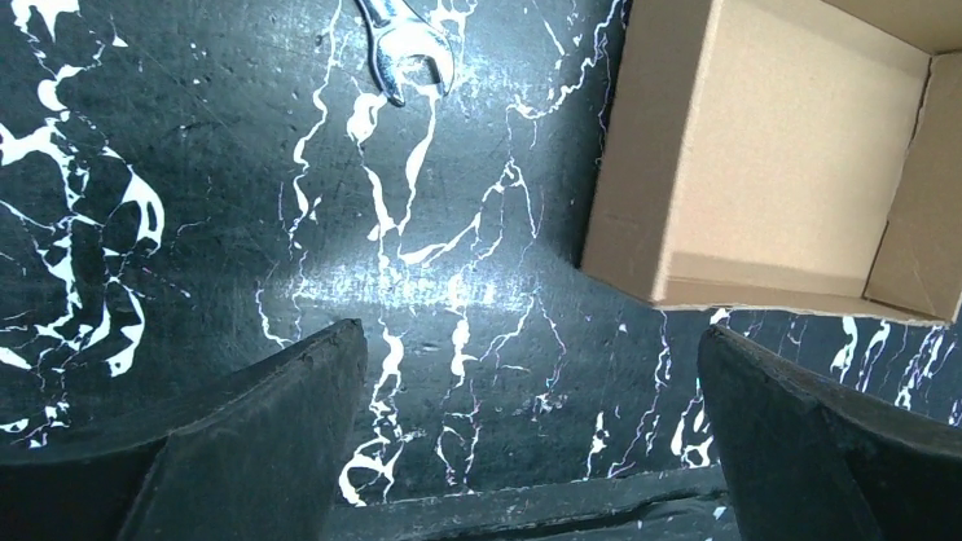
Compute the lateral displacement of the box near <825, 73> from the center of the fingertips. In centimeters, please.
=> Right: 18.1 cm.
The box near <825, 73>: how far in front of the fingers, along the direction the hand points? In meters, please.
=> 0.234 m.
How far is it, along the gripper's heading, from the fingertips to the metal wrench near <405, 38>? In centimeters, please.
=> 14.0 cm.
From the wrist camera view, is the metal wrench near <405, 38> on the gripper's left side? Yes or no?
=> Yes.
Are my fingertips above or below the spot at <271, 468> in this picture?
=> Above.
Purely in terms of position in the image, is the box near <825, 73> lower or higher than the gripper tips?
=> Higher.
